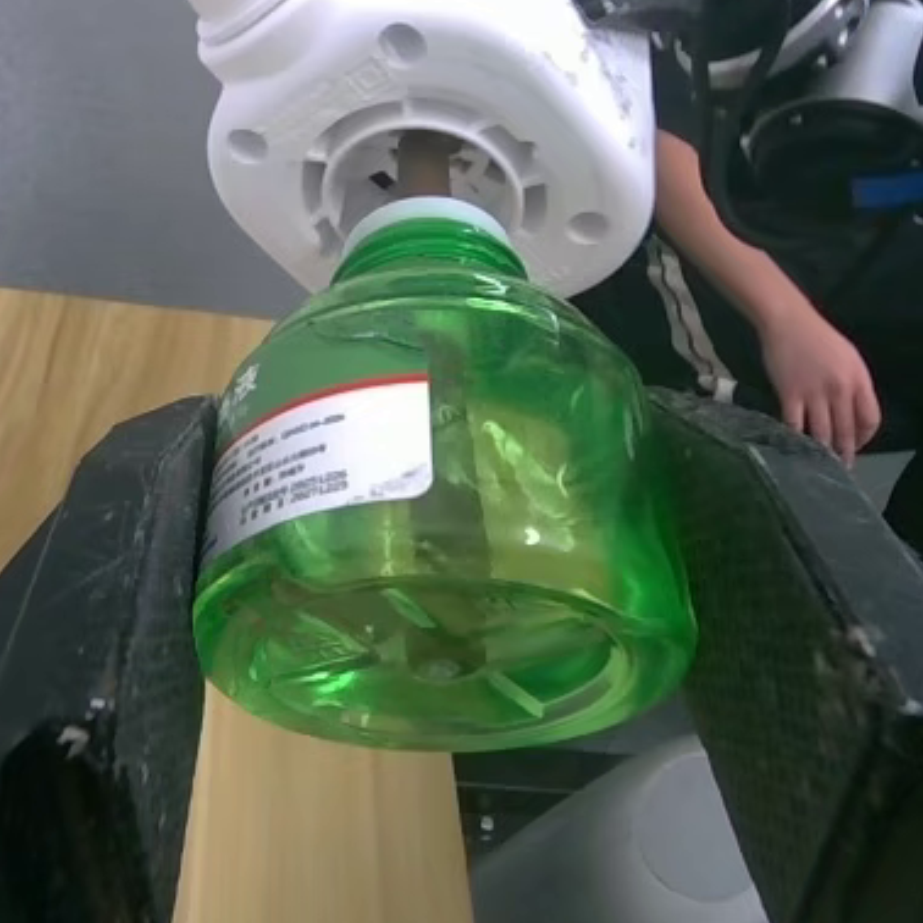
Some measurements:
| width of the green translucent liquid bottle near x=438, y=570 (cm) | 3.8 |
